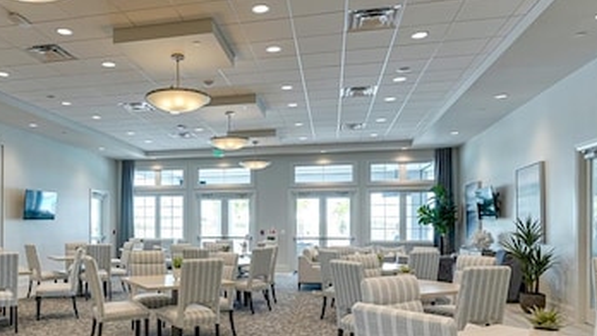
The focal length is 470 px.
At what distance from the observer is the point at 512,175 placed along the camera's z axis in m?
9.47

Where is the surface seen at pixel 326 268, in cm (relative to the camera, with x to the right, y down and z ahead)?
(39, 157, 738)

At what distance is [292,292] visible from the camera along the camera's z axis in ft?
30.7

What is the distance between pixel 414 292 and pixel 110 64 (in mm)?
4879

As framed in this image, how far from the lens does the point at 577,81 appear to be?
7.10 m

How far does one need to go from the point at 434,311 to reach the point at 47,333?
4.58 meters

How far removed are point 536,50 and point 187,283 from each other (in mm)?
4720

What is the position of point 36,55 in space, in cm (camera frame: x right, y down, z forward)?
(-333, -144, 570)

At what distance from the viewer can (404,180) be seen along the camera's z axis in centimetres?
1368

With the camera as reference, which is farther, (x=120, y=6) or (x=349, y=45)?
(x=349, y=45)

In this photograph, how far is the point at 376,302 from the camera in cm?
302

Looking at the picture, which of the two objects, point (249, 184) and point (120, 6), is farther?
point (249, 184)

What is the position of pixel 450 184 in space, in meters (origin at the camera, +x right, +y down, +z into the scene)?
(3.76, 0.50, 13.18)

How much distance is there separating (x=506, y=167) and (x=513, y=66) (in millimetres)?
3528

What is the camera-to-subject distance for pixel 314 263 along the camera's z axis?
978cm

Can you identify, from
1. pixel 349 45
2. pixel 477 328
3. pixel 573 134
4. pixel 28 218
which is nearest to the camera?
pixel 477 328

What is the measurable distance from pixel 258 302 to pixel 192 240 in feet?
20.5

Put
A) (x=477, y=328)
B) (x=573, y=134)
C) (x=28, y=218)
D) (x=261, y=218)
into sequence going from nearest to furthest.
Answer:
(x=477, y=328), (x=573, y=134), (x=28, y=218), (x=261, y=218)

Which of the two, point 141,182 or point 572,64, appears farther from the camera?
point 141,182

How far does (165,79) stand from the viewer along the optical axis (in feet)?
22.3

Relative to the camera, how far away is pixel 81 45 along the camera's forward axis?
5.47m

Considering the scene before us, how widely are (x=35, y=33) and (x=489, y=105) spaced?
7142 mm

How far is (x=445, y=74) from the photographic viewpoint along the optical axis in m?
7.48
